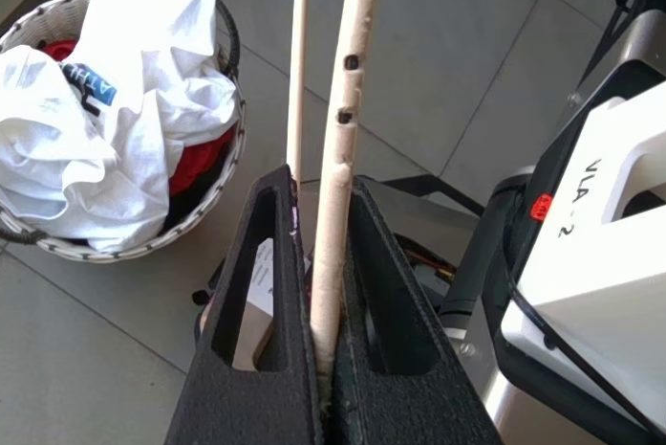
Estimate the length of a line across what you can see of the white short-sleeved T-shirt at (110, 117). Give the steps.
Actual span: about 33.6 cm
Opposite edges: (0, 202), (214, 38)
Span in the image = sqrt((214 - 0)^2 + (202 - 38)^2) = 270 px
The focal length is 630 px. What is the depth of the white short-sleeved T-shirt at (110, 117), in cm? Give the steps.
Depth = focal length * actual span / span in the image = 630 * 33.6 / 270 = 78.4 cm
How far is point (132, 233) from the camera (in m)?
0.764
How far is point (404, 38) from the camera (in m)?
1.336
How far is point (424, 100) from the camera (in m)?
1.306
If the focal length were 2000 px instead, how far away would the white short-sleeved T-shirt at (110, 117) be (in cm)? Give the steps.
Depth = focal length * actual span / span in the image = 2000 * 33.6 / 270 = 248.9 cm
